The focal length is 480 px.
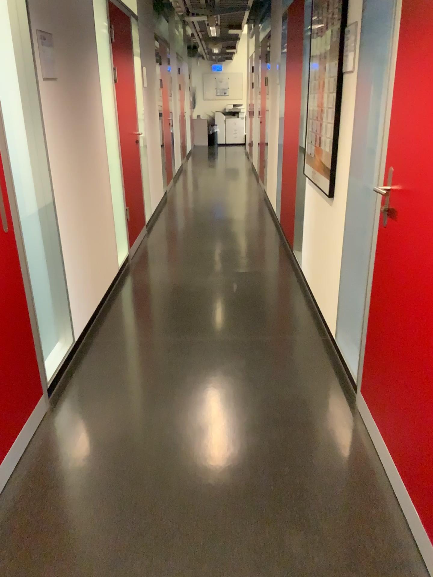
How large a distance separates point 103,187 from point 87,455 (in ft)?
6.65

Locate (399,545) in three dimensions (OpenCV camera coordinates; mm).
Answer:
(610, 875, 1598)

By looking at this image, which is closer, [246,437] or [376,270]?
[376,270]

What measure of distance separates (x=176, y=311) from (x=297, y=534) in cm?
195

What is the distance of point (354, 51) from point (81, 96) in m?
1.62

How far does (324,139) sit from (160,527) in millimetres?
2136

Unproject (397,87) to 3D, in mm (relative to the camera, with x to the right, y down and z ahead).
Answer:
(611, -655, 1622)

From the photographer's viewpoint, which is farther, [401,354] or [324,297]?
[324,297]

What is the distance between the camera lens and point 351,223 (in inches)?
92.1

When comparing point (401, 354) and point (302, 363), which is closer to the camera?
point (401, 354)

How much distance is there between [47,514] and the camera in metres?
1.75

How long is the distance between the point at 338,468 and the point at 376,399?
0.34 metres

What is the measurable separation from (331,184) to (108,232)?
5.56ft

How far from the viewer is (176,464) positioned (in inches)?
77.8

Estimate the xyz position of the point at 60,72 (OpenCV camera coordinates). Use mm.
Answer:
(-834, -1133, 2594)

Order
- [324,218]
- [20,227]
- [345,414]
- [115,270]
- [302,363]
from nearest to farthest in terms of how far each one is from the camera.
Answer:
[20,227] < [345,414] < [302,363] < [324,218] < [115,270]

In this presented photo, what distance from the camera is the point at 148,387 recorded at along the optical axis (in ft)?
8.23

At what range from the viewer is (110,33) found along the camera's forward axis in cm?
377

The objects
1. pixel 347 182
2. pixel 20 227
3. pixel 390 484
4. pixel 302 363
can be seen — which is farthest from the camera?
pixel 302 363

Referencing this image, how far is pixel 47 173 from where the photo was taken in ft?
7.89

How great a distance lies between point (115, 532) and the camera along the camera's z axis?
5.47ft

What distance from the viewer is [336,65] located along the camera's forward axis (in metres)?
2.51

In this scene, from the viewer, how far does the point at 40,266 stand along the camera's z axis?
238 centimetres
